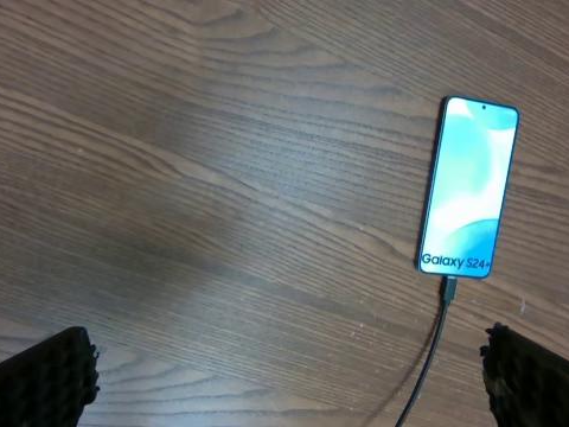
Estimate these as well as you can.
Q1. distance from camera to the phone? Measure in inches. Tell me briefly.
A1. 13 inches from the camera.

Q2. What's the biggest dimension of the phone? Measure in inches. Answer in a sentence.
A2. It's 6 inches long.

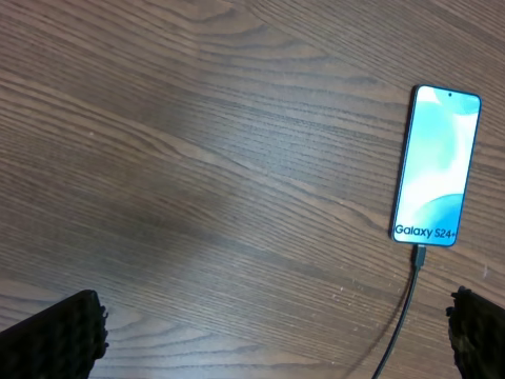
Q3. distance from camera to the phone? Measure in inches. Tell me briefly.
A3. 13 inches from the camera.

